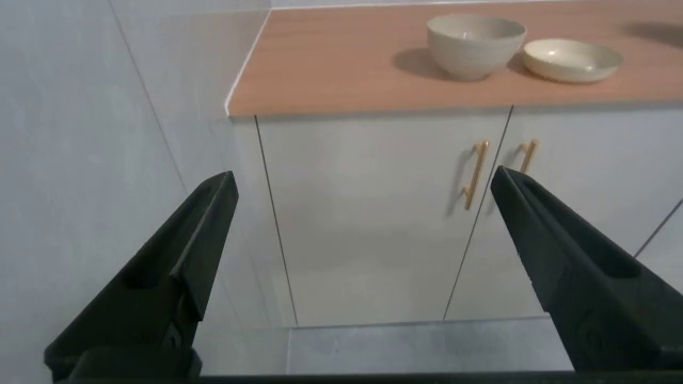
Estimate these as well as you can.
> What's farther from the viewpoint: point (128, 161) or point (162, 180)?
Given point (128, 161) and point (162, 180), the farther one from the lens is point (162, 180).
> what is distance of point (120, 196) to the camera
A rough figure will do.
Point (120, 196) has a depth from the camera of 208 mm.
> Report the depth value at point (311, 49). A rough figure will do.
In camera coordinates, point (311, 49) has a depth of 622 mm.
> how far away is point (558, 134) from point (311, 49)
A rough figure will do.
The Euclidean distance from point (311, 49) to point (558, 134) measures 437 mm.
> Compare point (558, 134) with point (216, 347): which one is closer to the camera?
Comparing point (558, 134) and point (216, 347), the smaller distance from the camera belongs to point (216, 347).
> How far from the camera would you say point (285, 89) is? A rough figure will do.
The estimated depth of point (285, 89) from the camera is 511 mm.
